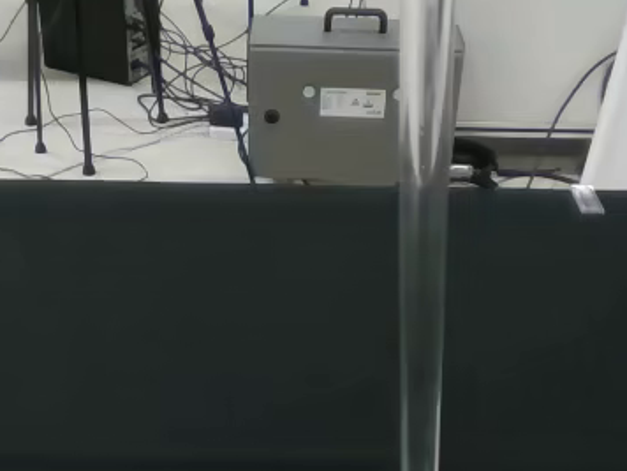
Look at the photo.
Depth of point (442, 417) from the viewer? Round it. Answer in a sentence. In camera coordinates, point (442, 417) has a depth of 0.6 m.
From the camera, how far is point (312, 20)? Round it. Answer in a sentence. The image puts point (312, 20) at a depth of 2.4 m.
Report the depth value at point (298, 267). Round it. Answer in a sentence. The distance from the camera to point (298, 267) is 0.7 m.
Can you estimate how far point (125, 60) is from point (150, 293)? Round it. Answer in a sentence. Between point (150, 293) and point (125, 60), the distance is 2.5 m.
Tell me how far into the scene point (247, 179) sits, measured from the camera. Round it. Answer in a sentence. The distance between the lens and point (247, 179) is 2.6 m.
